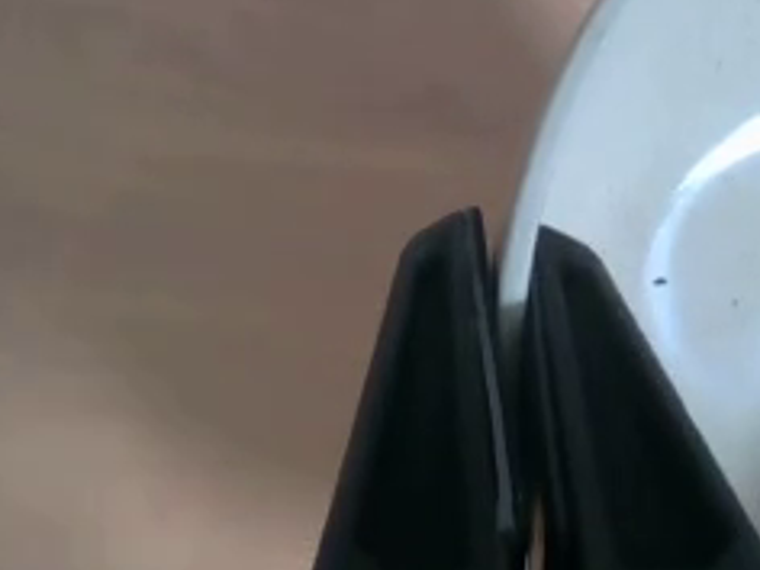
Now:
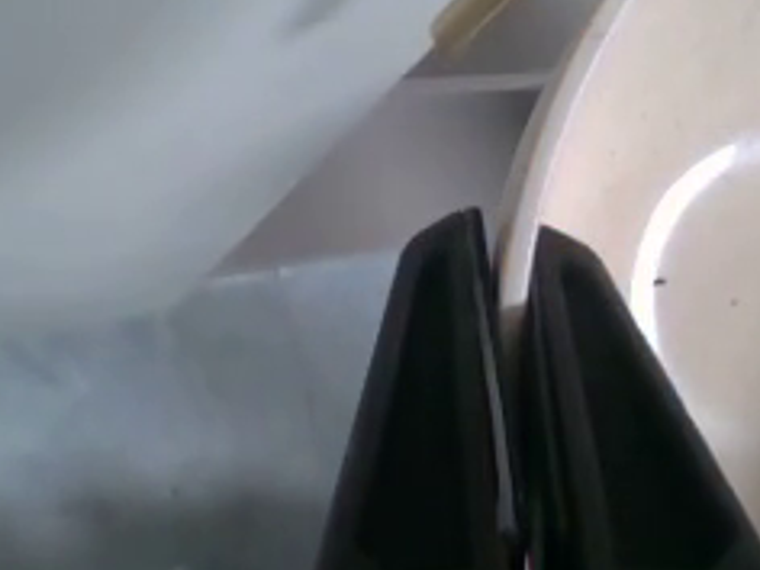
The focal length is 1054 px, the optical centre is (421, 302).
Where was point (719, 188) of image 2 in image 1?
moved
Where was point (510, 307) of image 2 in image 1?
on the gripper
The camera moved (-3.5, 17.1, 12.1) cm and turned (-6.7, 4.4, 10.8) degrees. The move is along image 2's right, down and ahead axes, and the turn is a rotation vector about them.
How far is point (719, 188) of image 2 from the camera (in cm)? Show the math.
Match in image 1: it moved, so can't triangulate
Depth by eye ≈ 15.6 cm
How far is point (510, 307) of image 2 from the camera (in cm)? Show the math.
Match in image 1: it moves with the camera, so can't triangulate
Depth by eye ≈ 9.9 cm
